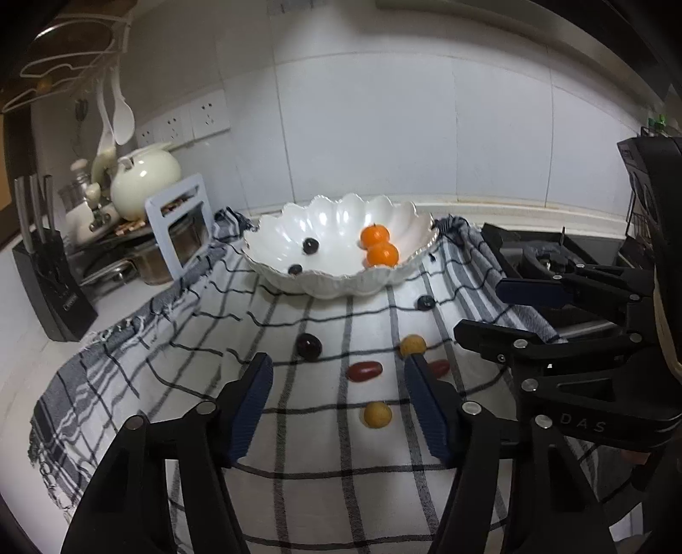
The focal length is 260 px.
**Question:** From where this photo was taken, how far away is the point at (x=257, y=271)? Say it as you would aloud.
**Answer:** thirty-one centimetres

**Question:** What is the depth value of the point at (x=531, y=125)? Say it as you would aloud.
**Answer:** thirty-six centimetres

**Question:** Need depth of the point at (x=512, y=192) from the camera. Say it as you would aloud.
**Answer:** forty-six centimetres

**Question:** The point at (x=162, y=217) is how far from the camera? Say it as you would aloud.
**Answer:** thirty-four centimetres

